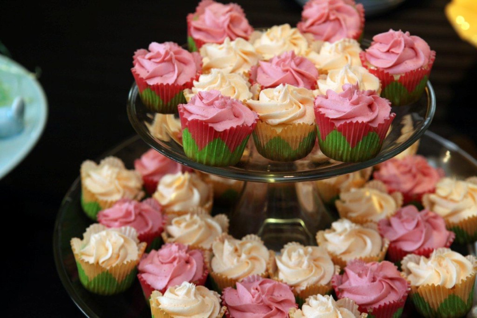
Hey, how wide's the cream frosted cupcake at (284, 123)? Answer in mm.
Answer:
59
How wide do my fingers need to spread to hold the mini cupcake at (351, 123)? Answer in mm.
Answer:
61
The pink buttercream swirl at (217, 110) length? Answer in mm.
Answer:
61
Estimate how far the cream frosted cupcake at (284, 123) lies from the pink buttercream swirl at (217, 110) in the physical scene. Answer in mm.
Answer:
58
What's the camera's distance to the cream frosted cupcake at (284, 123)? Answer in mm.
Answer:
773
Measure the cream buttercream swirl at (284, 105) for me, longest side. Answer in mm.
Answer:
52
